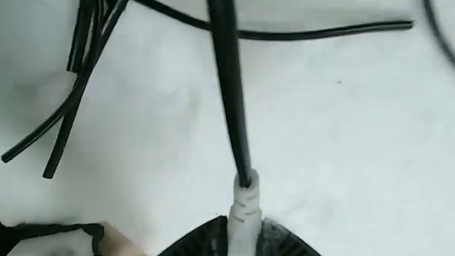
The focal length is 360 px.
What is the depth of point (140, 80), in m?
0.17
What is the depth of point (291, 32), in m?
0.15
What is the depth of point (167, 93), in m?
0.17
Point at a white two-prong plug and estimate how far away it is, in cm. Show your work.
Position in the image: (242, 228)
Endpoints: (228, 228), (260, 232)
Span in pixels = √((260 − 228)² + (232 − 228)²) = 32 px
True span ≈ 1.1 cm
Distance from the camera = focal length × true span ÷ span in pixels = 360 × 1.1 ÷ 32 = 12.4 cm
